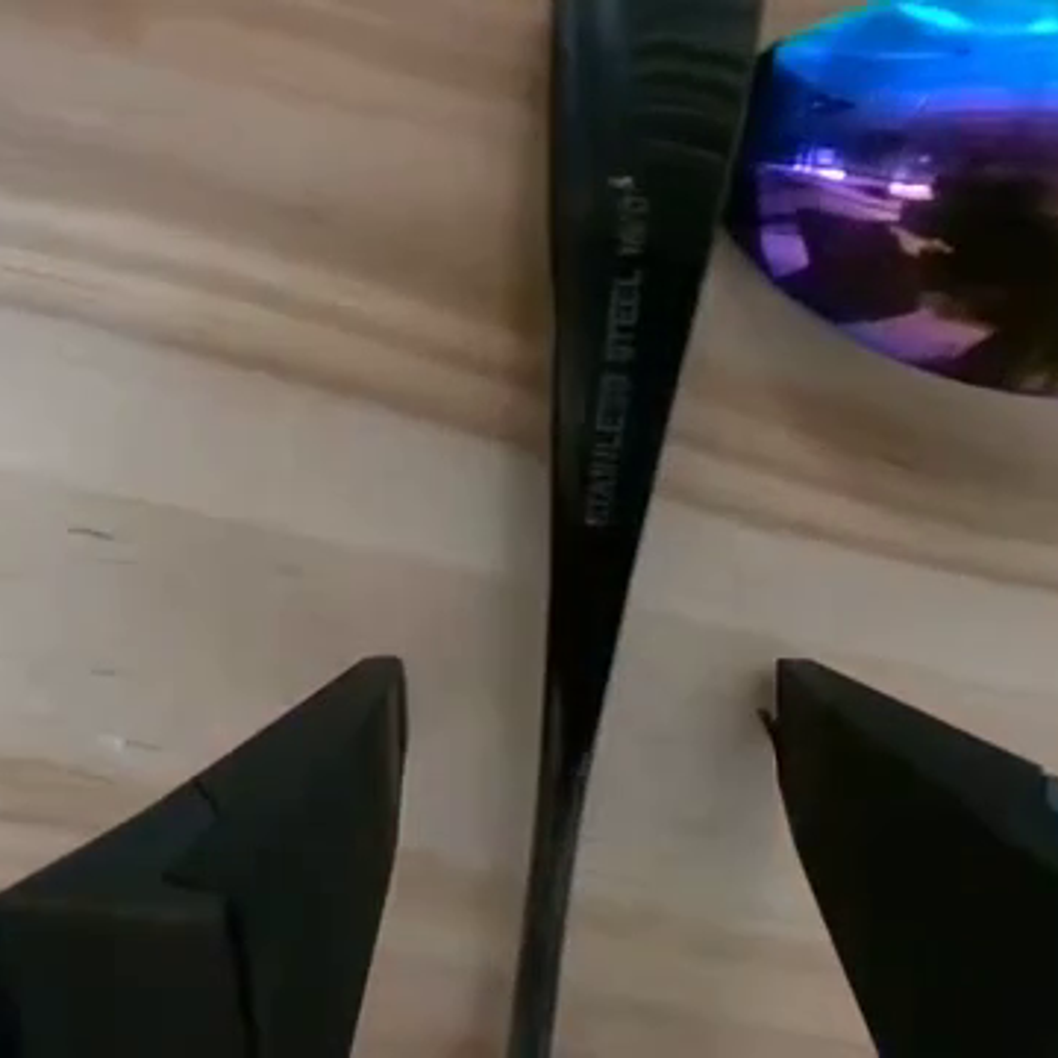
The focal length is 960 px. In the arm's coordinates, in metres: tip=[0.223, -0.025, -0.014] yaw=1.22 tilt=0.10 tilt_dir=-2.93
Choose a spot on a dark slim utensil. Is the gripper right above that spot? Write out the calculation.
Dark slim utensil: at (656, 57)
Where the gripper would land: (601, 688)
Error right in the image ≈ 0.003 m
Error up in the image ≈ 0.065 m
Image right, in the arm's axes = (cos(yaw), sin(yaw)) = (cos(1.22), sin(1.22)) = (0.344, 0.939)
Image up, in the arm's axes = (-sin(yaw), cos(yaw)) = (-0.939, 0.344)
Move = error right * image right + error up * image up = 0.003 * (0.344, 0.939) + 0.065 * (-0.939, 0.344) = (-0.060, 0.025) m
New position = tip + move = (0.223, -0.025) + (-0.060, 0.025) = (0.163, 0.000) m
Distance to move = sqrt((-0.060)^2 + 0.025^2) = 0.065 m
Lined up (within 0.02 m)? 0.065 >= 0.02, so no
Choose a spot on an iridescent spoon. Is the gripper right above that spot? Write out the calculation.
Iridescent spoon: at (1056, 192)
Where the gripper would land: (601, 688)
Error right in the image ≈ 0.037 m
Error up in the image ≈ 0.053 m
Image right, in the arm's axes = (cos(yaw), sin(yaw)) = (cos(1.22), sin(1.22)) = (0.344, 0.939)
Image up, in the arm's axes = (-sin(yaw), cos(yaw)) = (-0.939, 0.344)
Move = error right * image right + error up * image up = 0.037 * (0.344, 0.939) + 0.053 * (-0.939, 0.344) = (-0.037, 0.053) m
New position = tip + move = (0.223, -0.025) + (-0.037, 0.053) = (0.186, 0.028) m
Distance to move = sqrt((-0.037)^2 + 0.053^2) = 0.065 m
Lined up (within 0.02 m)? 0.065 >= 0.02, so no
